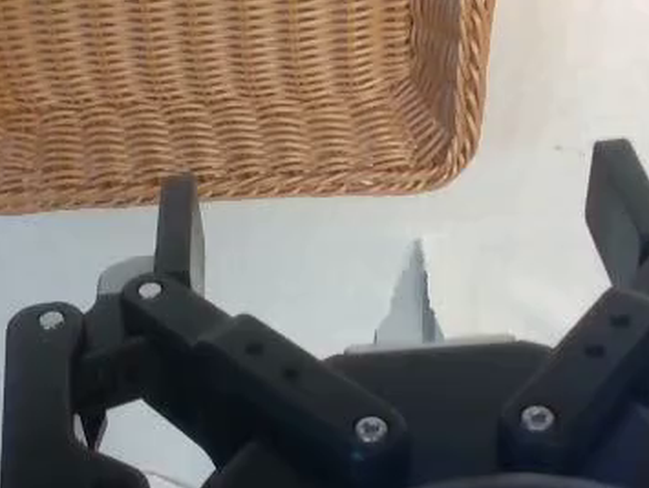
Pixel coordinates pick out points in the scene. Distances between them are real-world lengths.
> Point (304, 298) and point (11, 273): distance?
191 millimetres.
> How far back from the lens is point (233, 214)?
684 millimetres.
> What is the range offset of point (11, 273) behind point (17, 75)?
108 millimetres.
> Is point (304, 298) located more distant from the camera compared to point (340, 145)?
Yes.
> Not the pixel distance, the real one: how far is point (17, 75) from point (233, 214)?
155 millimetres.
